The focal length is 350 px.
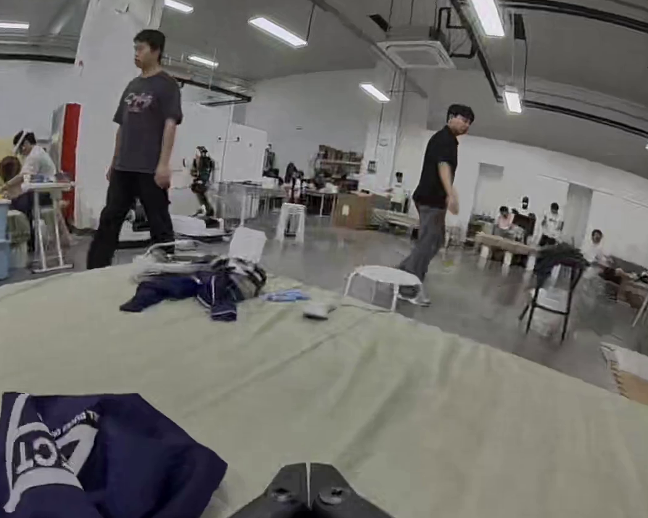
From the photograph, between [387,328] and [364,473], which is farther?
[387,328]

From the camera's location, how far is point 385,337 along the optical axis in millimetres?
811

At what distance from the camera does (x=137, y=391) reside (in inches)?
18.15

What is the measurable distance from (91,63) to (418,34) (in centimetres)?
459.3

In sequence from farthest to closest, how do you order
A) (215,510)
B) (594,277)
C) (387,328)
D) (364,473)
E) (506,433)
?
(594,277), (387,328), (506,433), (364,473), (215,510)

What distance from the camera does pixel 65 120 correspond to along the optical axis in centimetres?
337.2

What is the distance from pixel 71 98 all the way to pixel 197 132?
1954 mm

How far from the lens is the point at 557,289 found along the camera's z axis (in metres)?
2.579

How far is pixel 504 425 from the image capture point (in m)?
0.501

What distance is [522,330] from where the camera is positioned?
264.7cm

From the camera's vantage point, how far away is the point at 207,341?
65.9 centimetres

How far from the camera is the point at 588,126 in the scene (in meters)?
6.179

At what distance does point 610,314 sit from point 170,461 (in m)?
5.709

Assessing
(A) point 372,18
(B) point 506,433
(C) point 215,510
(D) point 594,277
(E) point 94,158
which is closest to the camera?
(C) point 215,510

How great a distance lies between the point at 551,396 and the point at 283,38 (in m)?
6.532

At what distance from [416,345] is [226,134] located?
5479 millimetres

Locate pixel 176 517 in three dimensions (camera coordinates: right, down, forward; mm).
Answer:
(-139, 237, 246)

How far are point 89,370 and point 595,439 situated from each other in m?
0.919

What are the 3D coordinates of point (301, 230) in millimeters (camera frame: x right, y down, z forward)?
(-298, -379, 4688)

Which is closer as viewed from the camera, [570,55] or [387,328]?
[387,328]

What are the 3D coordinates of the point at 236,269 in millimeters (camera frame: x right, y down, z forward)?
(-249, 28, 984)

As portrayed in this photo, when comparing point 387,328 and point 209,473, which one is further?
point 387,328

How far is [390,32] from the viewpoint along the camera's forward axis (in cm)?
494.3
